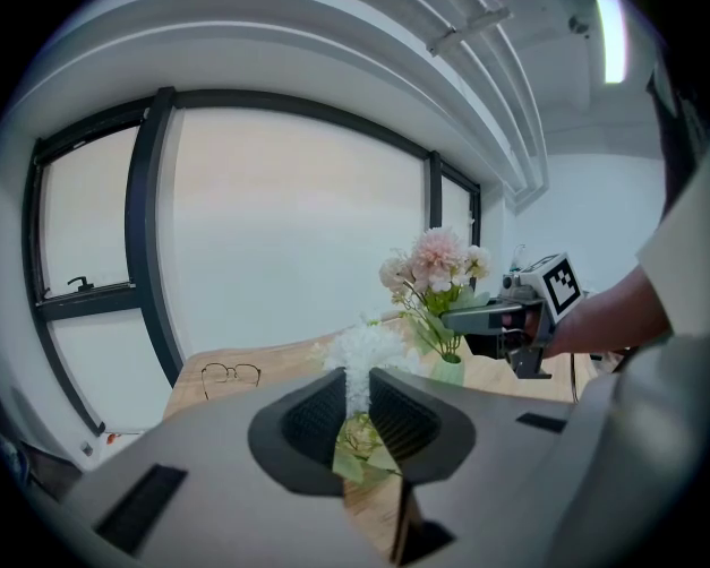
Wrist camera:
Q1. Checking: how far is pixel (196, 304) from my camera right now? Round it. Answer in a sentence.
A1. The camera is separated from pixel (196, 304) by 0.60 m.

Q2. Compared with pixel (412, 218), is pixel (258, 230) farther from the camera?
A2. No.

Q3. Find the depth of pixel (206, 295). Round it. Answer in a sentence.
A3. Seen from the camera, pixel (206, 295) lies at a depth of 0.62 m.

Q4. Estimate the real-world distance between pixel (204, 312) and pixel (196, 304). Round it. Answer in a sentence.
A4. The estimated distance from pixel (196, 304) to pixel (204, 312) is 0.05 m.

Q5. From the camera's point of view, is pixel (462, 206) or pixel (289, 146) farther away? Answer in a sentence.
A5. Of pixel (289, 146) and pixel (462, 206), the more distant from the viewpoint is pixel (462, 206).

